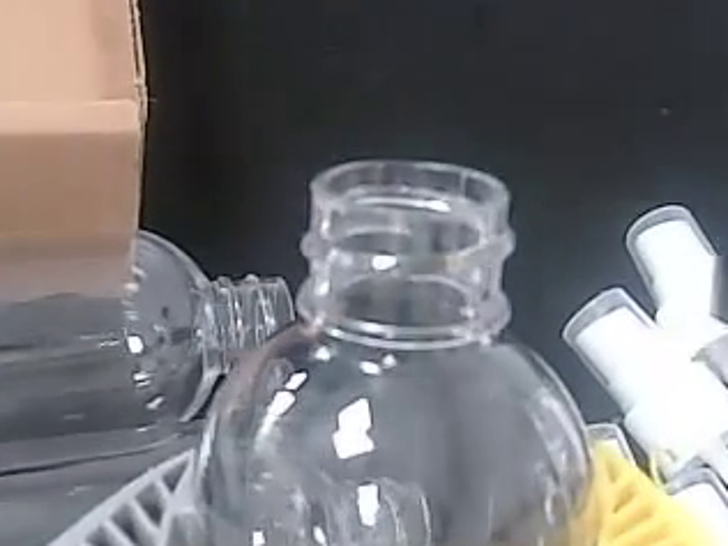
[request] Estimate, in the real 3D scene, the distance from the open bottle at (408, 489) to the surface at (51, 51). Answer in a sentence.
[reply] That's roughly 8 inches.
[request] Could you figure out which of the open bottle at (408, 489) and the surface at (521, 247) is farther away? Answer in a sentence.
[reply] The surface at (521, 247) is farther.
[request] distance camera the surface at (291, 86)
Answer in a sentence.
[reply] It's about 11 inches away.
